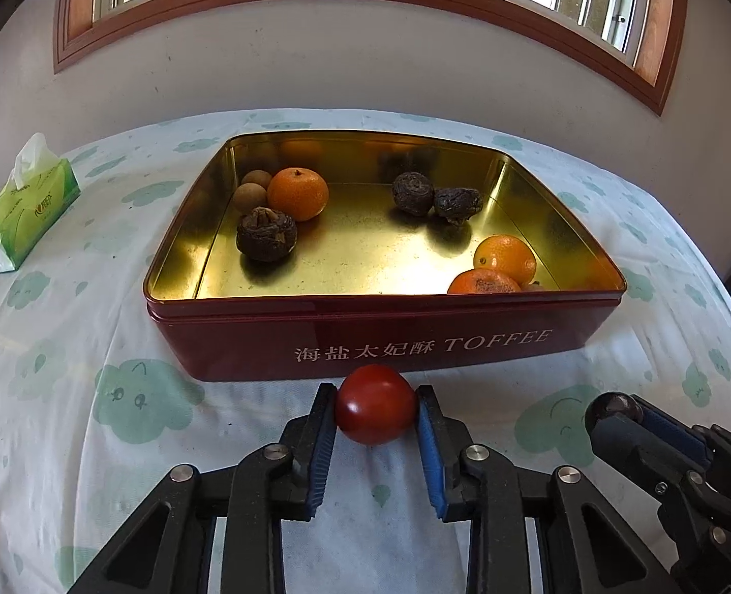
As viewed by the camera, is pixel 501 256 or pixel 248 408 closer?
pixel 248 408

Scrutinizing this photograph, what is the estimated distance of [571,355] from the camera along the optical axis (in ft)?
0.519

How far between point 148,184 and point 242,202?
0.157 meters

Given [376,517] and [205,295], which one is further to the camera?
[205,295]

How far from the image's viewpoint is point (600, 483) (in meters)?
0.103

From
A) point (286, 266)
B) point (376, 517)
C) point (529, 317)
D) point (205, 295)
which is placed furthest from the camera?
point (286, 266)

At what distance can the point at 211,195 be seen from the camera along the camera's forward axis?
0.180 m

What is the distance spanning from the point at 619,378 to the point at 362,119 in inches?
17.49

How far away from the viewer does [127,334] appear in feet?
0.451

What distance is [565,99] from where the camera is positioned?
0.496 metres

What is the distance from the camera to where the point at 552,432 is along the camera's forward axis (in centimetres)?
12.5

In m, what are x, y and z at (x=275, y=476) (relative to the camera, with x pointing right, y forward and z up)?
(-0.024, 0.071, -0.047)

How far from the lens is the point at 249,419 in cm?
11.9

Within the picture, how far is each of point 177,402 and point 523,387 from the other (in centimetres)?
17.0

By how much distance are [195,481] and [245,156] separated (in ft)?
0.748

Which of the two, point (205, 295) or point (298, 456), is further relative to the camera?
point (205, 295)

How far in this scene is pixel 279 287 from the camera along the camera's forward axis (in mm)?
172

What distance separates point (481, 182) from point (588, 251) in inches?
5.31

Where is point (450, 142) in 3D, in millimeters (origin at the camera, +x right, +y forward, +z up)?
(71, 237, 133)

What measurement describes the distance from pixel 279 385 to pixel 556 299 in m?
0.129

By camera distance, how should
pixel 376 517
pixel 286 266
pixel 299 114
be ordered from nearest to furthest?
pixel 376 517 < pixel 286 266 < pixel 299 114

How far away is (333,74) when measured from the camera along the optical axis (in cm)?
48.8

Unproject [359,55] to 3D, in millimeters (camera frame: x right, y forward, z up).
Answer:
(-15, 462, 458)
